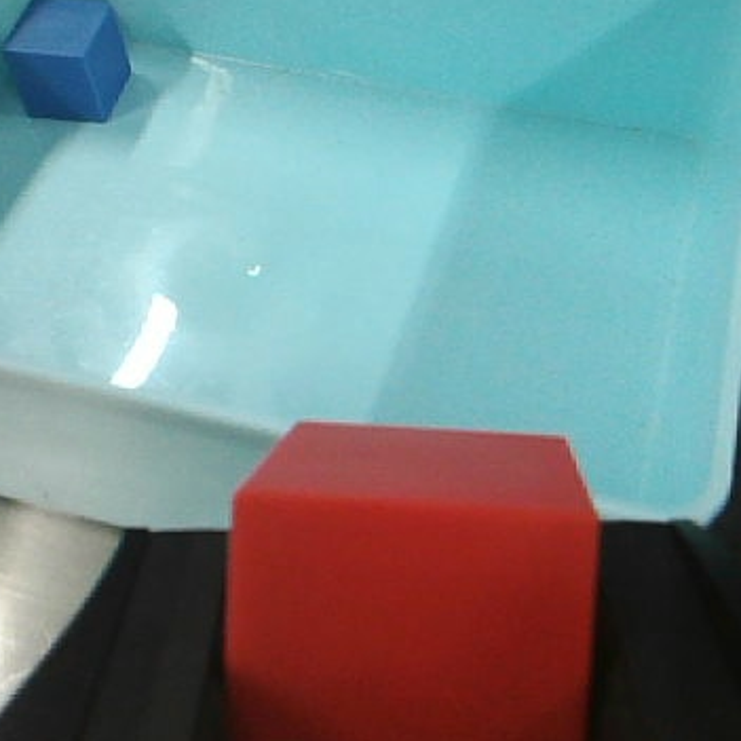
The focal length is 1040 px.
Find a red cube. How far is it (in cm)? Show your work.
Position in the image: (412, 630)
Edges: (225, 629), (592, 650)
Size in pixels = sqrt((592 - 225)^2 + (650 - 629)^2) = 368 px
Actual size: about 3.3 cm
Depth = focal length * actual size / size in pixels = 1040 * 3.3 / 368 = 9.3 cm
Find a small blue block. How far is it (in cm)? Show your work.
Position in the image: (68, 62)
Edges: (5, 60), (127, 60)
Size in pixels = 127 - 5 = 122 px
Actual size: about 4.9 cm
Depth = focal length * actual size / size in pixels = 1040 * 4.9 / 122 = 41.8 cm
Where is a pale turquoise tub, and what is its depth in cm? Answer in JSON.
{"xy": [300, 241], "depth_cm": 39.6}
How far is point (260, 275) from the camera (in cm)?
38.6
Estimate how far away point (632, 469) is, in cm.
33.4
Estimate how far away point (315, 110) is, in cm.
43.9
